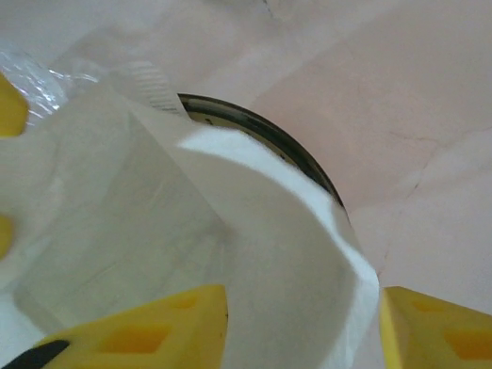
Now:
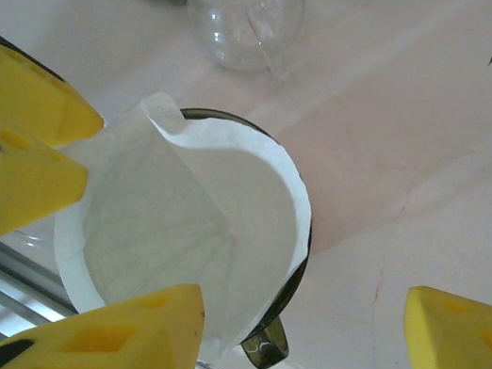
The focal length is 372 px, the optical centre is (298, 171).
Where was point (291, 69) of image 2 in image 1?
[293, 0]
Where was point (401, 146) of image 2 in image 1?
[421, 111]
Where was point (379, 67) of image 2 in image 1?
[405, 7]
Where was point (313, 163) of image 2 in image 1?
[315, 126]
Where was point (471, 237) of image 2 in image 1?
[487, 220]
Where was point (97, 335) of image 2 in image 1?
on the gripper
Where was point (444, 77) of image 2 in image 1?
[483, 27]
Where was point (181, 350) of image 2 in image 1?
on the gripper
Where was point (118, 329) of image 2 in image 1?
on the gripper
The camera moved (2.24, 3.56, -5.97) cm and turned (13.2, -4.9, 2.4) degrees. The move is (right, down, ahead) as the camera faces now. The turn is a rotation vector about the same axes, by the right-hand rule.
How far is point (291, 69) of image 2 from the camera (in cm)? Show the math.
In image 1: (293, 0)
Lens distortion: small
Without the rotation = (293, 0) rotated by (-13.2, 4.9, -2.4) degrees = (319, 95)
Parallax in x = 319 - 291 = 28 px
Pixels from centre = 319 - 298 = 21 px
Depth = (focal length * move right - pixels from centre * move ahead) / parallax = (372 * 2.24 - 21 * (-5.97)) / 28 = (833.28 - (-125.37)) / 28 = 958.65 / 28 = 34.2 cm
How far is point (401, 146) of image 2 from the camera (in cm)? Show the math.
In image 1: (421, 111)
Lens distortion: small
Without the rotation = (421, 111) rotated by (-13.2, 4.9, -2.4) degrees = (455, 191)
Parallax in x = 455 - 401 = 54 px
Pixels from centre = 455 - 298 = 157 px
Depth = (focal length * move right - pixels from centre * move ahead) / parallax = (372 * 2.24 - 157 * (-5.97)) / 54 = (833.28 - (-937.29)) / 54 = 1770.57 / 54 = 32.8 cm
